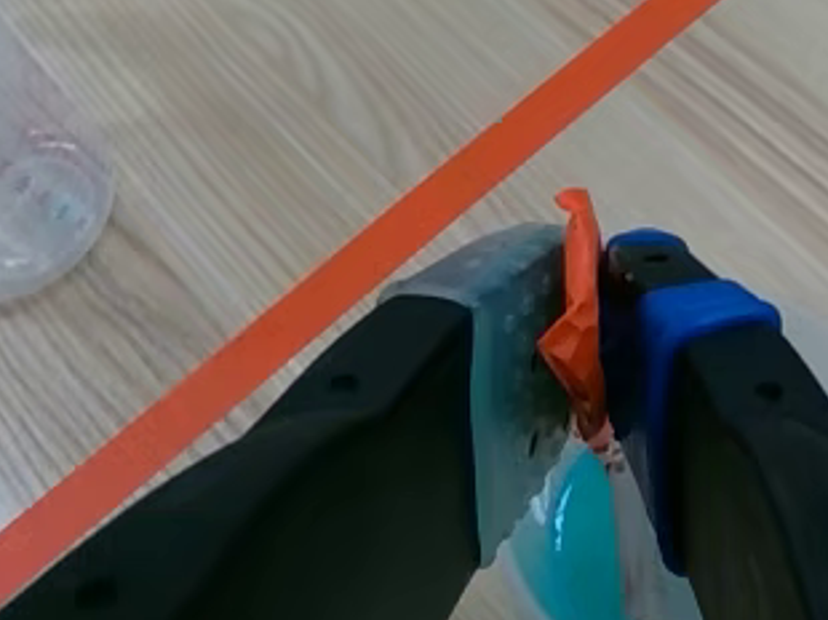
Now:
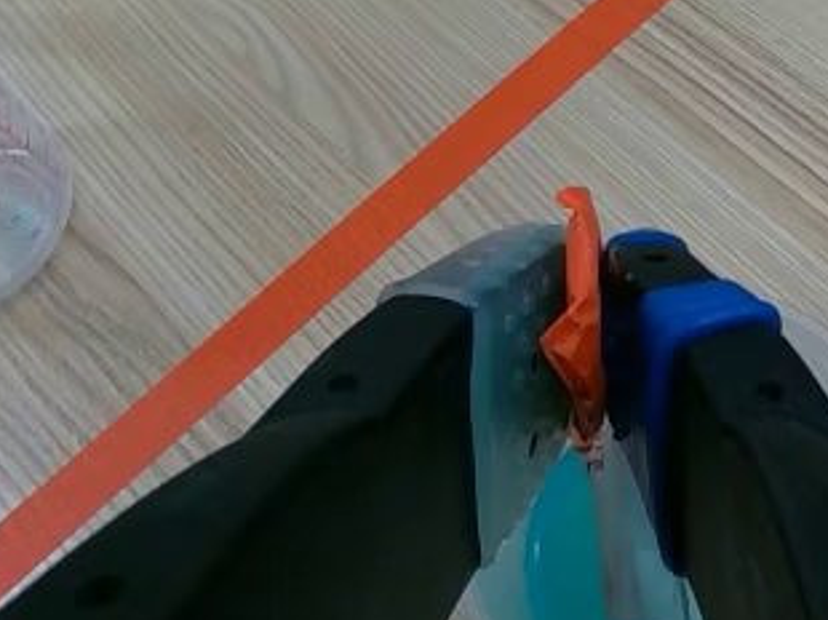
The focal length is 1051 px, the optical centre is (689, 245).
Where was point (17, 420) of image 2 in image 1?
[56, 403]
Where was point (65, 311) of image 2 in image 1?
[105, 299]
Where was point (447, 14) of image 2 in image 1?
[479, 27]
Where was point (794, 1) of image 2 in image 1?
[812, 26]
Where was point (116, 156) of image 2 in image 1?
[156, 152]
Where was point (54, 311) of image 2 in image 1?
[95, 299]
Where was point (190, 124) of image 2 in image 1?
[229, 124]
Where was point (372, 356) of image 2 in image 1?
on the gripper
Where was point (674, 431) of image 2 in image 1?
on the gripper
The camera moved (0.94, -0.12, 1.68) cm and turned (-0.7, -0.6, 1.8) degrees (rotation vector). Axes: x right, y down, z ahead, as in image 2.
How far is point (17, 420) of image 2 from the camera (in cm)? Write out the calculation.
Match in image 1: (56, 403)
Lens distortion: too large to triangulate
Depth by eye ≈ 32.8 cm
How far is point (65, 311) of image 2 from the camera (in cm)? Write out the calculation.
Match in image 1: (105, 299)
Lens distortion: too large to triangulate
Depth by eye ≈ 34.2 cm
